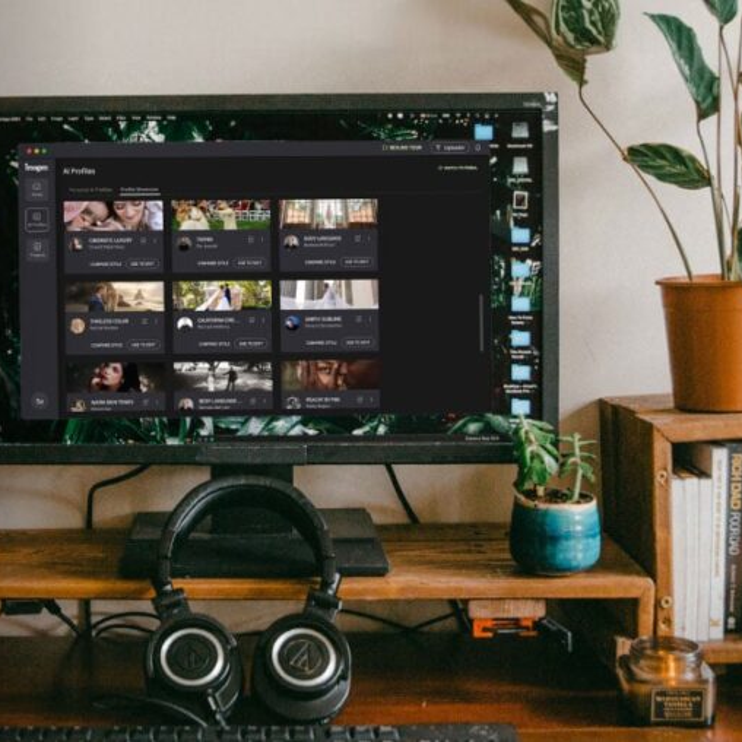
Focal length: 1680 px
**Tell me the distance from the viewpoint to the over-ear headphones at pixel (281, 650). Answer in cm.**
around 147 centimeters

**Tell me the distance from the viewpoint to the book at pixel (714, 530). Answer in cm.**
around 158 centimeters

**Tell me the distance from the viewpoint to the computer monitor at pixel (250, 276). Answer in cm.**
around 163 centimeters

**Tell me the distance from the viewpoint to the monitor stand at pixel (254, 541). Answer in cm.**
around 162 centimeters

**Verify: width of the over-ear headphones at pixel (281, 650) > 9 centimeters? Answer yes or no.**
yes

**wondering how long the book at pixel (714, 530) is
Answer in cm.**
around 19 centimeters

